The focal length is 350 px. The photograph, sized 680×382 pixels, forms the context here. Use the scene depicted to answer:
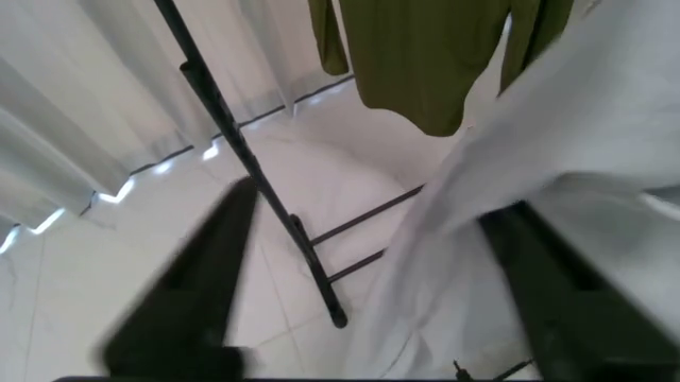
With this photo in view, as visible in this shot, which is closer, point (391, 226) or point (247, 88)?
point (391, 226)

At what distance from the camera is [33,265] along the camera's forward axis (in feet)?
4.226

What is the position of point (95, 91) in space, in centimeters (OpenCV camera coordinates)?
(-84.1, -35.2, 118.1)

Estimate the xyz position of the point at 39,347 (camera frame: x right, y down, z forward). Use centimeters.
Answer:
(-95.8, 49.6, 109.8)

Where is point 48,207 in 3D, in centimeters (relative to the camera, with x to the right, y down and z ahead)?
(-114.5, 5.6, 134.8)

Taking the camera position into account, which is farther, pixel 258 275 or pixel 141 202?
pixel 141 202

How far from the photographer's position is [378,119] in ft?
4.680

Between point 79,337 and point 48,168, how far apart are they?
0.625 m

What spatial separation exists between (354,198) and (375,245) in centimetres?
20.1

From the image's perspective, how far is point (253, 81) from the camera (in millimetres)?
1429

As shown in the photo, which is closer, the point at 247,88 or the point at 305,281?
the point at 305,281

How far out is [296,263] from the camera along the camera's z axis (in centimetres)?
111.9

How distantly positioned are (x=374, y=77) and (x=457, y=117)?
19.7 centimetres

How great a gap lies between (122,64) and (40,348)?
0.961m

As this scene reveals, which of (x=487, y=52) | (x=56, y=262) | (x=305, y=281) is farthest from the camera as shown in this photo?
(x=56, y=262)

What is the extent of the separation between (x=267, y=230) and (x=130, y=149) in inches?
27.62

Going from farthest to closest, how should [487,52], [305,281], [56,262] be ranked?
[56,262] → [305,281] → [487,52]

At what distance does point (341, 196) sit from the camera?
4.061 ft

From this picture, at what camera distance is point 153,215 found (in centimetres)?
133.3

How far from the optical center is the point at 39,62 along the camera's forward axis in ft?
3.449

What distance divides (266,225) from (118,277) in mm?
547

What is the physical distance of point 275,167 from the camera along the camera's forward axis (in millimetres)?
1373

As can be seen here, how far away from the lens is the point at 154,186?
1421 mm
